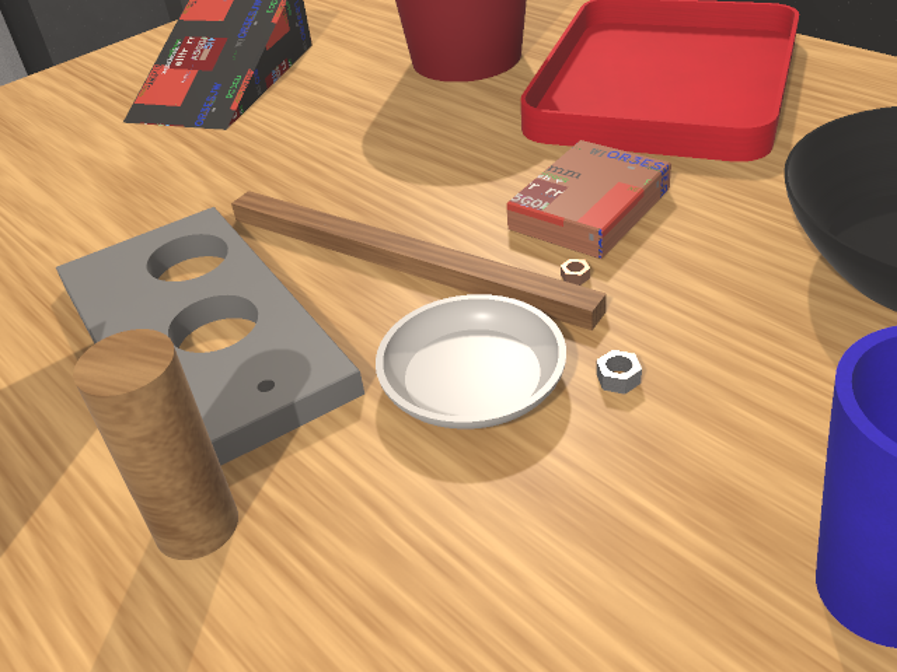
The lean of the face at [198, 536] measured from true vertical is 0°.
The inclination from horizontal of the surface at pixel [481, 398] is 0°.
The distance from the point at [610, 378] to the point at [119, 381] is 0.148 meters.
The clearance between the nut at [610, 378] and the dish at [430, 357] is 0.011 meters.
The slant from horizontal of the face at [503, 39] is 82°.
